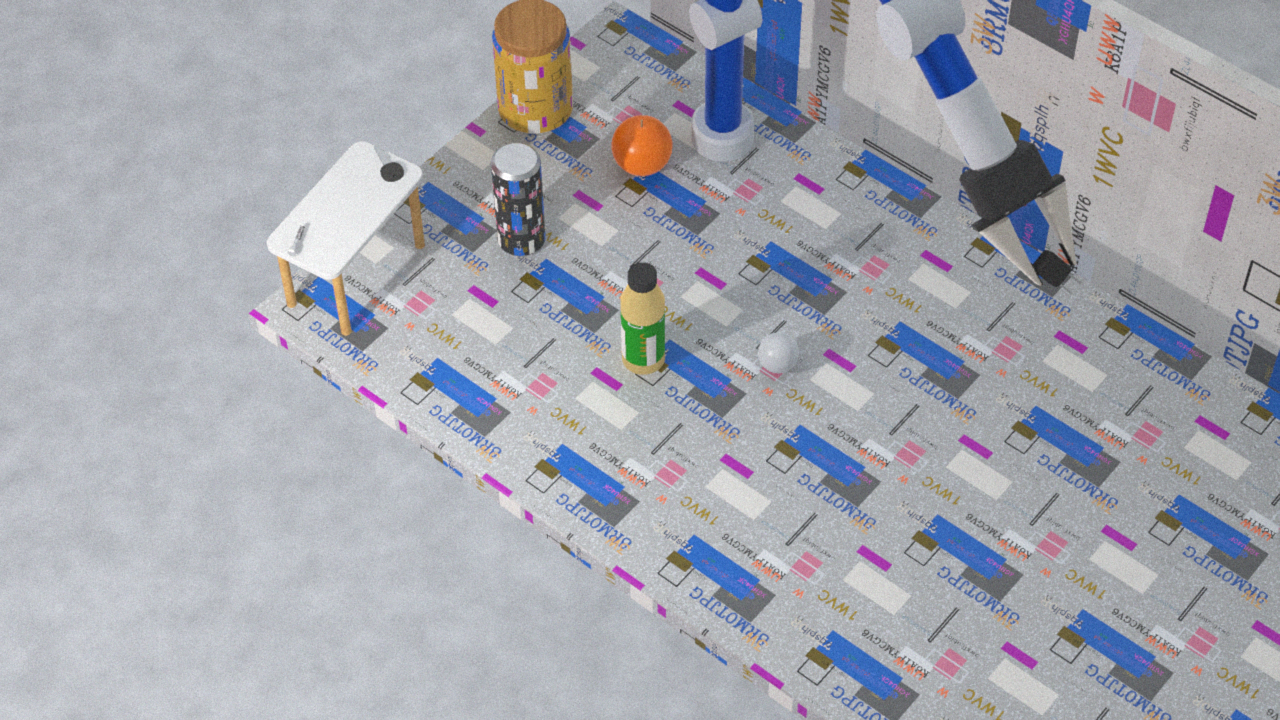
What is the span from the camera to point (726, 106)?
8.958 feet

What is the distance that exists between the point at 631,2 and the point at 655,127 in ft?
4.115

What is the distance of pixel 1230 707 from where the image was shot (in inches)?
93.14

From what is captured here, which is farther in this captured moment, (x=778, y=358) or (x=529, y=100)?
(x=529, y=100)

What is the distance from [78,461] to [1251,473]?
65.69 inches

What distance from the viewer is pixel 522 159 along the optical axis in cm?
261.3

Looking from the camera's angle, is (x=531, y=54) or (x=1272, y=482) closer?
(x=1272, y=482)

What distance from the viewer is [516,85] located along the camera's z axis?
2.749 metres

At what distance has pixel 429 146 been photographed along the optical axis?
377.2cm

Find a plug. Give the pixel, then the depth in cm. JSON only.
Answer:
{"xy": [1053, 269], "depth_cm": 225.0}

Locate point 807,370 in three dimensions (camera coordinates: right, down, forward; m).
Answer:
(0.177, 0.011, 2.611)

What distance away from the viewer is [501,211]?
2.652 m

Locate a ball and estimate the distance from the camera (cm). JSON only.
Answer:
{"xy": [778, 352], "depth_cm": 257.7}

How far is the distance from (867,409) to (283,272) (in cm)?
63.2

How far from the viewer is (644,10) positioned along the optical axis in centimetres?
394.1

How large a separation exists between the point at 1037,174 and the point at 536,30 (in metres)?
0.713

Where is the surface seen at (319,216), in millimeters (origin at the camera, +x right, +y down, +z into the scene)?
(-336, -150, 2595)

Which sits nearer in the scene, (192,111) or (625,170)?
(625,170)

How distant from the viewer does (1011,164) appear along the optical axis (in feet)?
7.269
